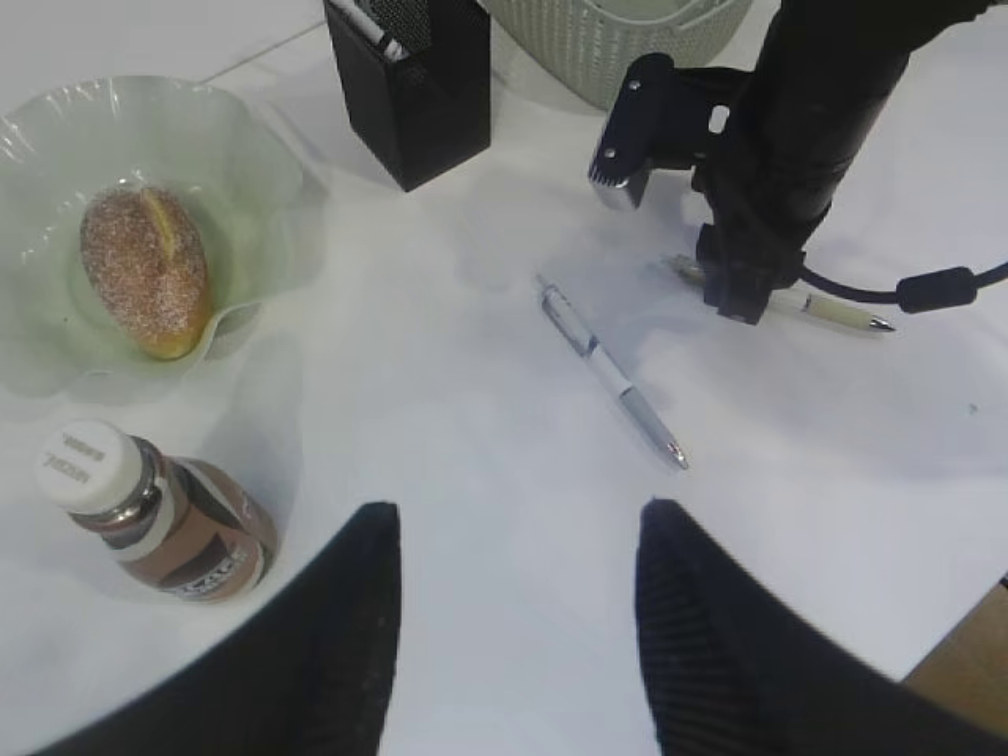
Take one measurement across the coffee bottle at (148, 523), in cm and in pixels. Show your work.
True size ≈ 5.1 cm
Opposite edges: (128, 570), (177, 459)
Size in pixels = √((177 − 128)² + (570 − 459)²) = 121 px
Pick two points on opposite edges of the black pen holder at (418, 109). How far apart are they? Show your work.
True size ≈ 9.4 cm
Opposite edges: (345, 95), (489, 95)
Size in pixels = 489 − 345 = 144 px
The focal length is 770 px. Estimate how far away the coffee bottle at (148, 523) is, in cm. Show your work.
Depth = focal length × true size / size in pixels = 770 × 5.1 / 121 = 32.5 cm
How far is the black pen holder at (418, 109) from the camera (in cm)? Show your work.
Depth = focal length × true size / size in pixels = 770 × 9.4 / 144 = 50.3 cm
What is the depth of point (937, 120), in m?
0.561
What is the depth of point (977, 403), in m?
0.463
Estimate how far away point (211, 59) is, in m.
0.576
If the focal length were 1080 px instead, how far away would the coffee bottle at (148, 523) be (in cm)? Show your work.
Depth = focal length × true size / size in pixels = 1080 × 5.1 / 121 = 45.5 cm
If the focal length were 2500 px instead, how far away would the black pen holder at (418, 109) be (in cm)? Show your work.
Depth = focal length × true size / size in pixels = 2500 × 9.4 / 144 = 163.2 cm
